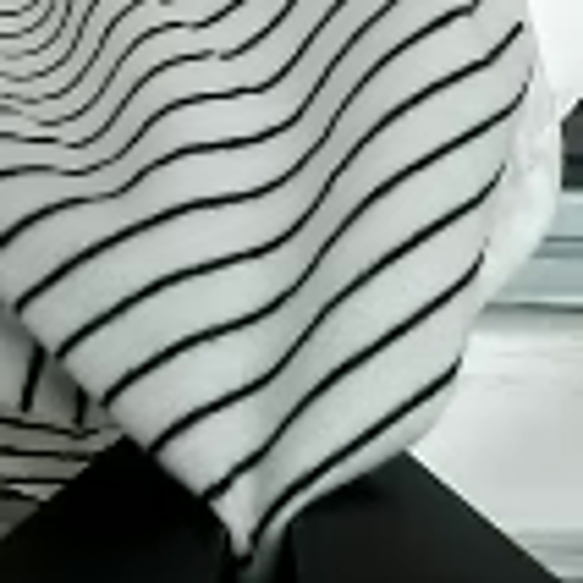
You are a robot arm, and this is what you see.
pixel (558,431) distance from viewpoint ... 42.4 centimeters
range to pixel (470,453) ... 42.1 centimeters
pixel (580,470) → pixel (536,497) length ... 1.7 centimeters
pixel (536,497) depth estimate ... 43.1 centimeters
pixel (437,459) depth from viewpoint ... 41.9 centimeters
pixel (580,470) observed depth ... 43.0 centimeters
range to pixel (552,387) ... 41.7 centimeters
